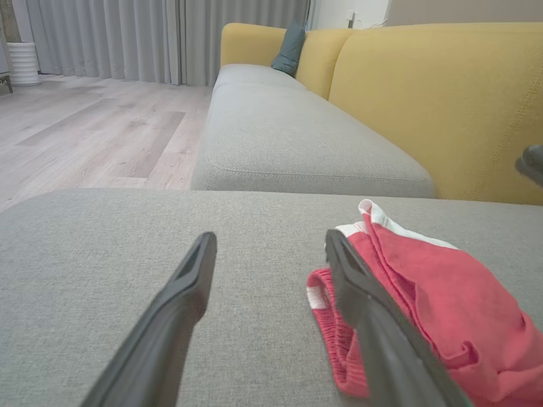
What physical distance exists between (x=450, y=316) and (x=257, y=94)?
3.595 ft

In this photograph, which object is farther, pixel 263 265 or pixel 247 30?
pixel 247 30

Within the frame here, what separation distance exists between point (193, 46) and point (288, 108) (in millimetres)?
2923

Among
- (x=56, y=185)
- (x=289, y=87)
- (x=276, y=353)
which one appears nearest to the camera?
(x=276, y=353)

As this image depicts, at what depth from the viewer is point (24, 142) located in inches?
54.54

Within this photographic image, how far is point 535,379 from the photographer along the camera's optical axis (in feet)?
0.463

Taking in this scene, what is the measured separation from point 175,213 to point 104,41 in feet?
12.359

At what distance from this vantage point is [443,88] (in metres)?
0.703

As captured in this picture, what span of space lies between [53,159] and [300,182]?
1.270m

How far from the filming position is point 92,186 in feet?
3.558

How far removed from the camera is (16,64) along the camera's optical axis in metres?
2.373

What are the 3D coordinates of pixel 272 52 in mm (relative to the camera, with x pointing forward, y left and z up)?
(2476, -12, 1330)

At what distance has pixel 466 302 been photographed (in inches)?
7.13

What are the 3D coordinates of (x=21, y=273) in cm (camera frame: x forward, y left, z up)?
(22.8, 21.8, -6.1)

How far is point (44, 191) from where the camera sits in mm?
1014

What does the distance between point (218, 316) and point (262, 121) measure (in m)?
0.644

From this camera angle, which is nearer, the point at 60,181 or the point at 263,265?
the point at 263,265

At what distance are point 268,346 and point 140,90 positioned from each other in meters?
3.176

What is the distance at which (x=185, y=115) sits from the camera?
2153 millimetres

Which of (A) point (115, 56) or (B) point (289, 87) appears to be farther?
(A) point (115, 56)

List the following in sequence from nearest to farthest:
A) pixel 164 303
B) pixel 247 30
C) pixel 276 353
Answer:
pixel 164 303 < pixel 276 353 < pixel 247 30

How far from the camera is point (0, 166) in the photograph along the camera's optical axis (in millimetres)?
1142

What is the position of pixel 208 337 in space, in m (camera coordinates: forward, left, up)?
(0.190, 0.044, -0.095)
